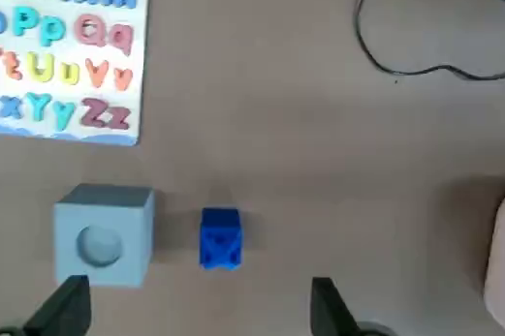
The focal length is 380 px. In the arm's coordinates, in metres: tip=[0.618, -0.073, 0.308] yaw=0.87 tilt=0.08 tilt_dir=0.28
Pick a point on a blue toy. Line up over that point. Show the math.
Blue toy: at (221, 237)
Spot straight below the gripper: (204, 159)
Offset right in the picture ≈ 0.018 m
Offset up in the picture ≈ -0.074 m
Picture right, in the arm's axes = (cos(yaw), sin(yaw)) = (cos(0.87), sin(0.87)) = (0.645, 0.764)
Picture up, in the arm's axes = (-sin(yaw), cos(yaw)) = (-0.764, 0.645)
Move = offset right · picture right + offset up · picture up = 0.018 · (0.645, 0.764) + (-0.074) · (-0.764, 0.645) = (0.068, -0.034) m
New position = tip + move = (0.618, -0.073) + (0.068, -0.034) = (0.686, -0.107) m
Length of the move = √(0.068² + (-0.034)²) = 0.076 m
Lined up before moving (within 0.02 m)? 0.076 ≥ 0.02, so no
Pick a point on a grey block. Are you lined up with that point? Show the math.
Grey block: at (104, 235)
Spot straight below the gripper: (204, 159)
Offset right in the picture ≈ -0.107 m
Offset up in the picture ≈ -0.070 m
Picture right, in the arm's axes = (cos(yaw), sin(yaw)) = (cos(0.87), sin(0.87)) = (0.645, 0.764)
Picture up, in the arm's axes = (-sin(yaw), cos(yaw)) = (-0.764, 0.645)
Move = offset right · picture right + offset up · picture up = -0.107 · (0.645, 0.764) + (-0.070) · (-0.764, 0.645) = (-0.016, -0.127) m
New position = tip + move = (0.618, -0.073) + (-0.016, -0.127) = (0.602, -0.200) m
Length of the move = √((-0.016)² + (-0.127)²) = 0.128 m
Lined up (within 0.02 m)? 0.128 ≥ 0.02, so no
